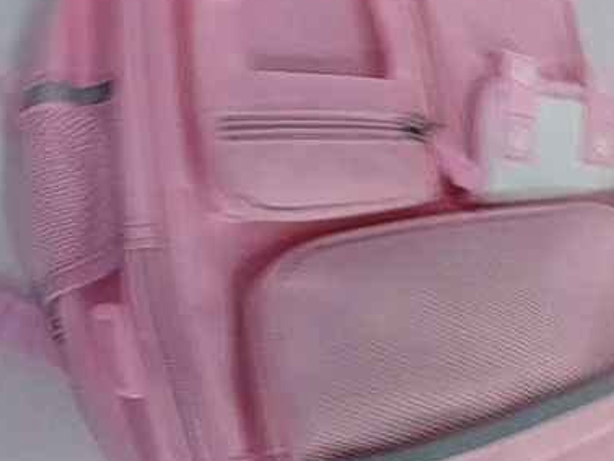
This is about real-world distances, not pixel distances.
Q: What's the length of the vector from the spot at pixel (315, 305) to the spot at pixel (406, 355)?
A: 4 centimeters
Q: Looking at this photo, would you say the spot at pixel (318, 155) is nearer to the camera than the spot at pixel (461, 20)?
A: yes
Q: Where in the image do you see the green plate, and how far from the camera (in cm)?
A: can't see any green plate
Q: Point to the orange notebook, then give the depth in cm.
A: orange notebook not found
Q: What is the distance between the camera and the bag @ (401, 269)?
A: 22 centimeters
